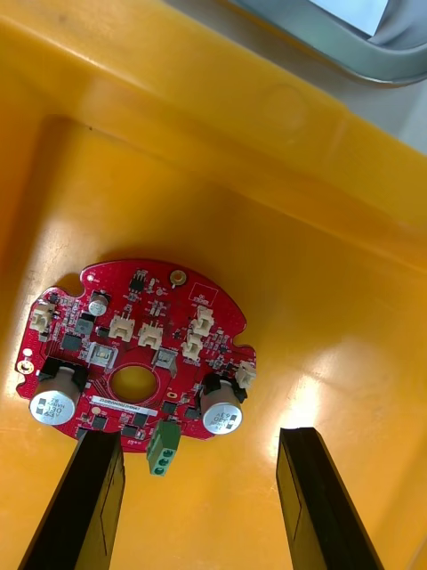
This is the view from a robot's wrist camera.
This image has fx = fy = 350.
Operator: Camera distance of pixel (x=46, y=485) (centimetres)? Reply in plain English.
Robot: Relative to the camera, pixel (x=46, y=485) sits at a depth of 15.4 cm.
Operator: Guess how far the circuit board at (x=138, y=357) is from the lens. In centimetres, please. Reply in plain English.
Robot: The camera sees the circuit board at (x=138, y=357) at a depth of 13.7 cm.
Operator: I want to know how far pixel (x=23, y=146) is from the camera. In centimetres, please. Reply in plain English.
Robot: The estimated depth of pixel (x=23, y=146) from the camera is 11.7 cm.
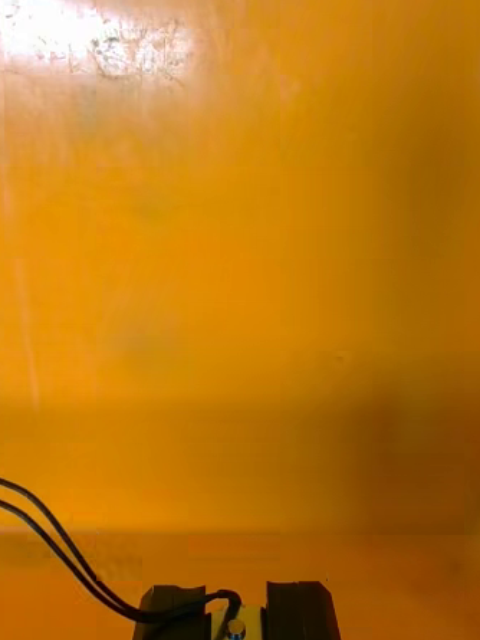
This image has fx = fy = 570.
Operator: Camera distance of pixel (x=165, y=309) (centimetres)? Reply in plain English.
Robot: Relative to the camera, pixel (x=165, y=309) sits at a depth of 16.5 cm.
Operator: Guess how far pixel (x=322, y=414) is from the lens. In centimetres, please. Reply in plain English.
Robot: The camera sees pixel (x=322, y=414) at a depth of 17.9 cm.
Operator: I want to know how far pixel (x=190, y=238) is from the camera. In centimetres, please. Reply in plain English.
Robot: The estimated depth of pixel (x=190, y=238) from the camera is 15.7 cm.
